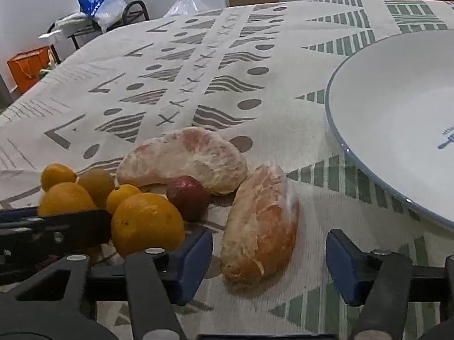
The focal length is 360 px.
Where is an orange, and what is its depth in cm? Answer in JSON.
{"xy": [146, 221], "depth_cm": 16.4}
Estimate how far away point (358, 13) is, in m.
0.401
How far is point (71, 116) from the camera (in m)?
0.315
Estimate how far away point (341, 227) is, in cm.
17.6
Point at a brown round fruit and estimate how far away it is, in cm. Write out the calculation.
Location: (186, 192)
Edges: (174, 179), (203, 214)
Apparent span = √((203 - 174)² + (214 - 179)²) = 45 px
Actual span ≈ 2.5 cm
Distance from the camera = focal length · actual span / apparent span = 360 · 2.5 / 45 = 20.0 cm
